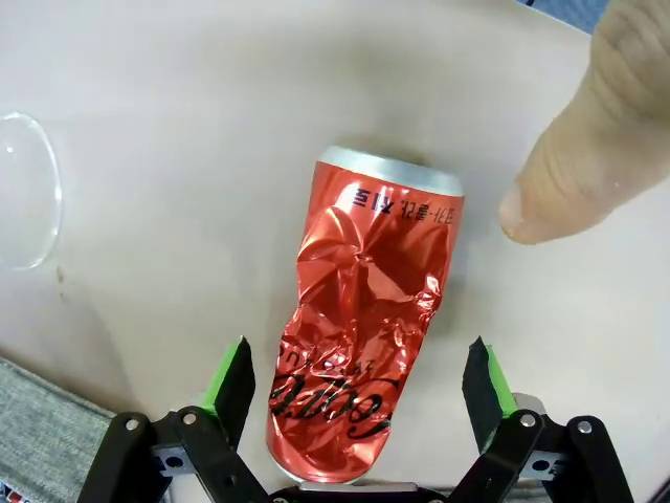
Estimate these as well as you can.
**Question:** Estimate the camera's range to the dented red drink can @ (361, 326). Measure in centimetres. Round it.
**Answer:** about 12 centimetres

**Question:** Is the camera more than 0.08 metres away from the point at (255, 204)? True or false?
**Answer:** true

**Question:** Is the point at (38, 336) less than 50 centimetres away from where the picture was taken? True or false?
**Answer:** true

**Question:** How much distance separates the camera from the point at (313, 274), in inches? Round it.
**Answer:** about 5 inches

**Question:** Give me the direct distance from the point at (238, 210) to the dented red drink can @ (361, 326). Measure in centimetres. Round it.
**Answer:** about 7 centimetres

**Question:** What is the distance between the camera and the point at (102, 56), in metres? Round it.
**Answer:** about 0.14 metres

